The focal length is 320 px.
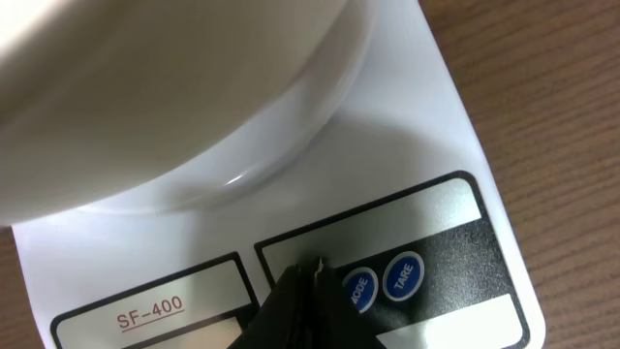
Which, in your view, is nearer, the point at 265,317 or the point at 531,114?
the point at 265,317

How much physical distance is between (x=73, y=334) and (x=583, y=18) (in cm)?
20.1

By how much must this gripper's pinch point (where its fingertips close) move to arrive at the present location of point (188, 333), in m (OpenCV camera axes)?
(-0.038, 0.016, 0.003)

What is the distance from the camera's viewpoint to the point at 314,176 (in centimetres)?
9.4

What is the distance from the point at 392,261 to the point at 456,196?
26 mm

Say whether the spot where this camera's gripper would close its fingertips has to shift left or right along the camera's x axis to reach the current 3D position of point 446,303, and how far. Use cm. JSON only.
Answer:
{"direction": "right", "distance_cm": 4.0}

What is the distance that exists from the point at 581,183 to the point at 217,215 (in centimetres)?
12.0

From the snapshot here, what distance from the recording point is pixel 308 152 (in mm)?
95

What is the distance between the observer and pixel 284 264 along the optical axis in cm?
9.6

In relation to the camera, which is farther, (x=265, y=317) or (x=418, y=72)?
(x=418, y=72)

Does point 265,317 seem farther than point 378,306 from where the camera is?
No

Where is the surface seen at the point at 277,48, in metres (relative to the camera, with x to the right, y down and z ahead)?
(-0.011, -0.039, 0.096)

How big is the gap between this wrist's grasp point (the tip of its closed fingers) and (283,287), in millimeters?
20

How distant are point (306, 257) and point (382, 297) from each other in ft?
0.083

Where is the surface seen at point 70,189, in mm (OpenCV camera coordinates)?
(-77, 5, 99)

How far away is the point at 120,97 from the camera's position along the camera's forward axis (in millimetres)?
93

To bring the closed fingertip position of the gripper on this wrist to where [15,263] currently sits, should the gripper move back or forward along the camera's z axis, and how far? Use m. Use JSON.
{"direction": "forward", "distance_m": 0.031}

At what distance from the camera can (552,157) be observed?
4.16 inches

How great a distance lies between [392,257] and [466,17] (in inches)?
3.51

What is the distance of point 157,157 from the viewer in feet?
0.324

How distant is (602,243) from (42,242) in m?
0.184

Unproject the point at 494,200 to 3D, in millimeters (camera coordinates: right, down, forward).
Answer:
(52, 7, 90)

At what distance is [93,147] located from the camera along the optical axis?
95 millimetres

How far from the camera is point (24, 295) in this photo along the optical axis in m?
0.125

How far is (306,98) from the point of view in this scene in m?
0.096
